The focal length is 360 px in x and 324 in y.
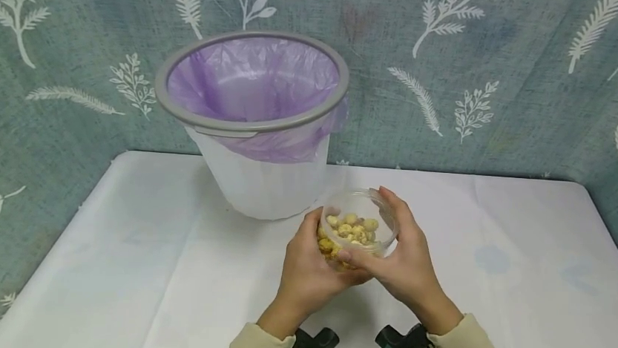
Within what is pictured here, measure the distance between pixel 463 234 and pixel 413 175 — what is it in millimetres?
174

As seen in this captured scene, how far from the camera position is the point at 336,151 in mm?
771

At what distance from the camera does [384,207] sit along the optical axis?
482 millimetres

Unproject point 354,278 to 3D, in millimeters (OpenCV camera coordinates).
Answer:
(57, 144, 453)

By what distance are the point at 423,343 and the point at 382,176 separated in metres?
0.417

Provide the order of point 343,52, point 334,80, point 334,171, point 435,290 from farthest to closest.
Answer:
point 334,171 → point 343,52 → point 334,80 → point 435,290

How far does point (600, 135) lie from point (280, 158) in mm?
616

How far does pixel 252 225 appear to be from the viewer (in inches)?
26.44

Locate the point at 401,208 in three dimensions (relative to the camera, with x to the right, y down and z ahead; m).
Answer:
(0.116, 0.048, 0.442)

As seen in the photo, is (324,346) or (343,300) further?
(343,300)

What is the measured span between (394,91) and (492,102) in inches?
7.17

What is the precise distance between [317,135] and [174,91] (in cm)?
20.1

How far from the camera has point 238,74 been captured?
0.572 metres

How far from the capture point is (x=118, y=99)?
71.6 cm

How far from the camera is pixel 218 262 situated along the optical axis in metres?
0.622

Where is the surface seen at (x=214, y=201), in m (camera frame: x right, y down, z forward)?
(-0.181, 0.057, 0.721)

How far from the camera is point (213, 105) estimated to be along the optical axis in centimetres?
59.3

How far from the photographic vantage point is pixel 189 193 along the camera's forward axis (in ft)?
2.414

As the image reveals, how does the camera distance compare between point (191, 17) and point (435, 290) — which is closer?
point (435, 290)

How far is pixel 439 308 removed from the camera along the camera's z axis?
0.390 metres

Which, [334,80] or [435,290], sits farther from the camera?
[334,80]

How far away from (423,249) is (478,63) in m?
0.380

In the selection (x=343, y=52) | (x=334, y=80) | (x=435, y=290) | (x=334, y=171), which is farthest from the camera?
(x=334, y=171)
